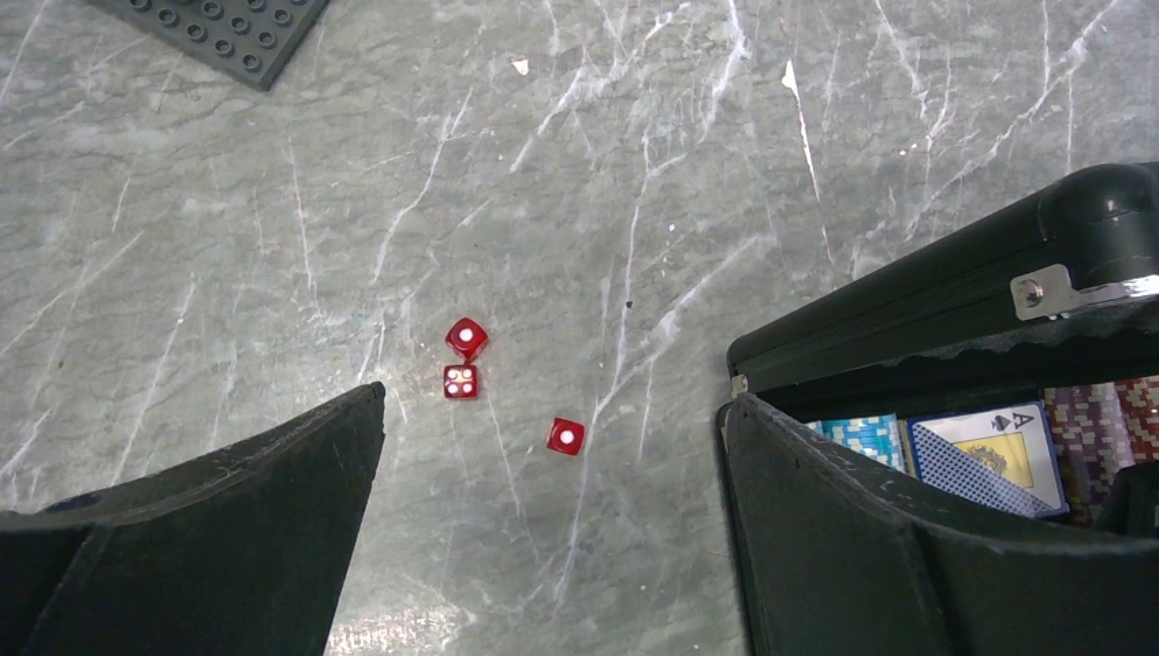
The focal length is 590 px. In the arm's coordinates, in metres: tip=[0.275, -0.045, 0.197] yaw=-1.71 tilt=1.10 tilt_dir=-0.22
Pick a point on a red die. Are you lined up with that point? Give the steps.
Red die: at (565, 440)
Spot straight below the gripper: (516, 428)
Offset right in the image ≈ 0.026 m
Offset up in the image ≈ -0.006 m
Image right, in the arm's axes = (cos(yaw), sin(yaw)) = (cos(-1.71), sin(-1.71)) = (-0.139, -0.990)
Image up, in the arm's axes = (-sin(yaw), cos(yaw)) = (0.990, -0.139)
Move = offset right × image right + offset up × image up = 0.026 × (-0.139, -0.990) + (-0.006) × (0.990, -0.139) = (-0.010, -0.025) m
New position = tip + move = (0.275, -0.045) + (-0.010, -0.025) = (0.265, -0.070) m
Length of the move = √((-0.010)² + (-0.025)²) = 0.027 m
Lined up (within 0.02 m)? 0.027 ≥ 0.02, so no
